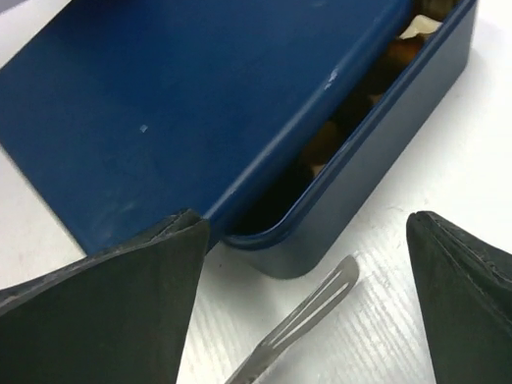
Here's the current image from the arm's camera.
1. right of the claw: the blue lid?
no
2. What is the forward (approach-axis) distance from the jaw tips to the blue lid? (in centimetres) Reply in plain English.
Estimated 6.7 cm.
